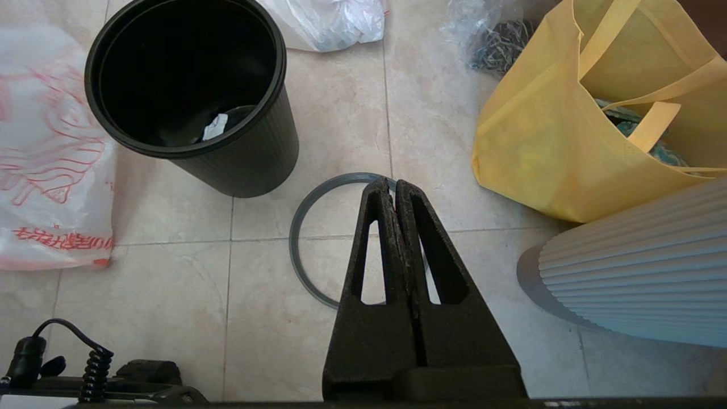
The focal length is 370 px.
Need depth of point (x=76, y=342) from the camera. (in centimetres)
62.6 cm
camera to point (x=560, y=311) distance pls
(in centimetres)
60.8 cm
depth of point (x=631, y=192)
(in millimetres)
427 mm
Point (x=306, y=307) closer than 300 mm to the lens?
No
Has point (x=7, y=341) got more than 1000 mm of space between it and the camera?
No
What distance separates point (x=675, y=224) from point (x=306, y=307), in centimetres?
52.4 cm
